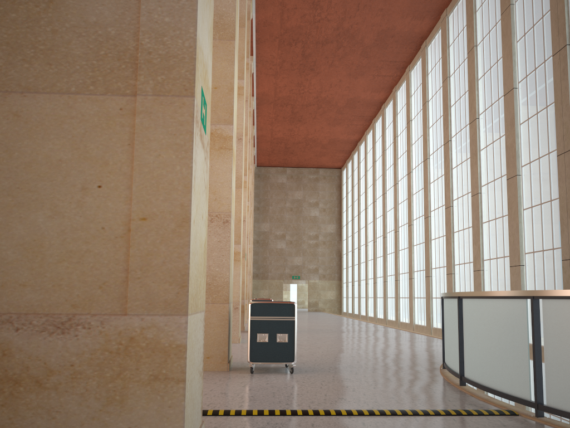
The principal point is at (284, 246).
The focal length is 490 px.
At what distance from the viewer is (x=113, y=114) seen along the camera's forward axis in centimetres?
467

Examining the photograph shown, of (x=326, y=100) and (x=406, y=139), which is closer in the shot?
(x=406, y=139)

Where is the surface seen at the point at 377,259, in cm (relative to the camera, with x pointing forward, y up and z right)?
(4182, -111, 782)

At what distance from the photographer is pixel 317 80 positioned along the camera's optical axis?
3583 centimetres

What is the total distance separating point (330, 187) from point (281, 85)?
24448mm

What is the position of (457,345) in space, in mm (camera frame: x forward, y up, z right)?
(9599, -1936, 3357)

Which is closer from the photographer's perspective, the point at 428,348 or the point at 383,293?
the point at 428,348

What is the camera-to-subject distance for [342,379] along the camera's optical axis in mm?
9962

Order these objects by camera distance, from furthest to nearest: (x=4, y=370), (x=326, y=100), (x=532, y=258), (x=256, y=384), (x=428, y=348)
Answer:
(x=326, y=100) > (x=532, y=258) > (x=428, y=348) > (x=256, y=384) > (x=4, y=370)

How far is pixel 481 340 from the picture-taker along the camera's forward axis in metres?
8.35

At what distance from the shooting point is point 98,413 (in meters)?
4.36

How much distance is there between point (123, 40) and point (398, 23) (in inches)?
1067

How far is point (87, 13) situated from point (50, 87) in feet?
2.69

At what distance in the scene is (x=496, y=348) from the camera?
7835 millimetres

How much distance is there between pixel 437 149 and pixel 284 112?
1770 cm

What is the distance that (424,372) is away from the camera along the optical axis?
10999 mm

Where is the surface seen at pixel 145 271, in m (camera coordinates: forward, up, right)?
(4.51, -0.23, -1.28)

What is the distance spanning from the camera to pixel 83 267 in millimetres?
4513

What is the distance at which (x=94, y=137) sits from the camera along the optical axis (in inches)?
183

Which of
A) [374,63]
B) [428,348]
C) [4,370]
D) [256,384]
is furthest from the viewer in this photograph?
[374,63]

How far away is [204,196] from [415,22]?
26932mm

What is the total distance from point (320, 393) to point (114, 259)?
16.8 feet

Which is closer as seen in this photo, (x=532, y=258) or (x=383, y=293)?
(x=532, y=258)
